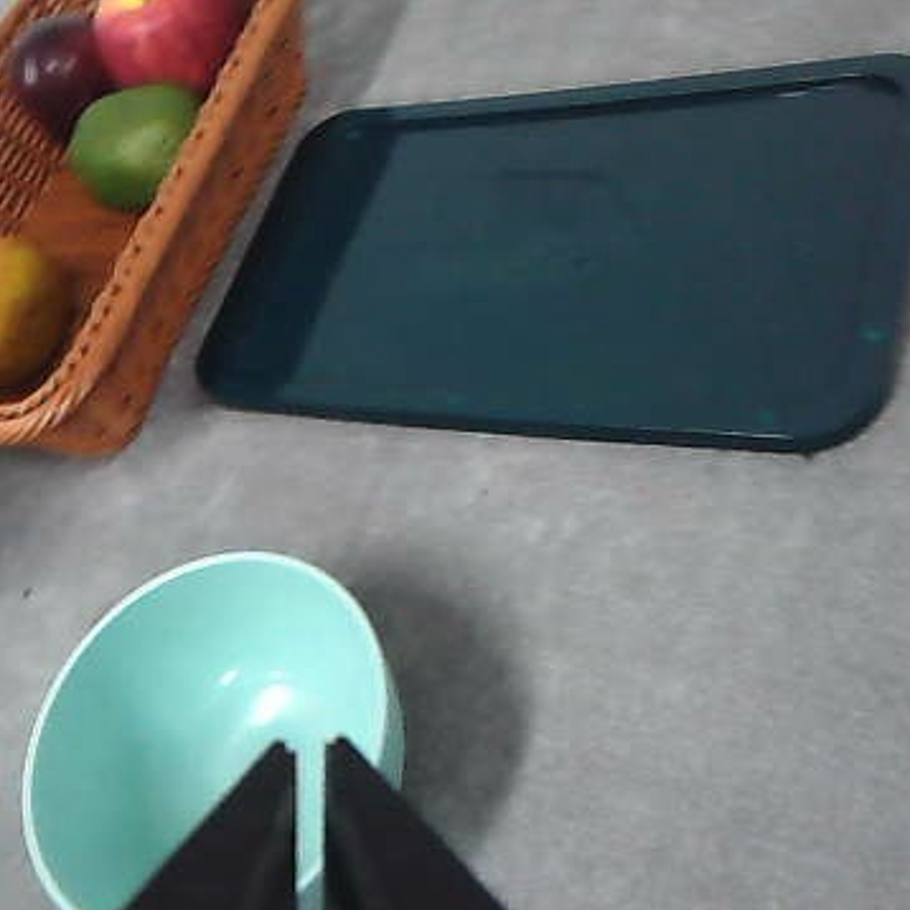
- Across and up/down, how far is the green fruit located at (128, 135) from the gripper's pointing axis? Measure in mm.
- 78 millimeters to the left and 39 millimeters up
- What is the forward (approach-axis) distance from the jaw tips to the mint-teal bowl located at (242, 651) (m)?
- 0.237 meters
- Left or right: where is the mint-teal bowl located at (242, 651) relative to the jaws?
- Left
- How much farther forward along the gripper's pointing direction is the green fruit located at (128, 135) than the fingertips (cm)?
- 43.0 centimeters
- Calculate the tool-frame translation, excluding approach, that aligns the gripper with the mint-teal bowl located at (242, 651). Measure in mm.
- 21 millimeters to the left and 115 millimeters down
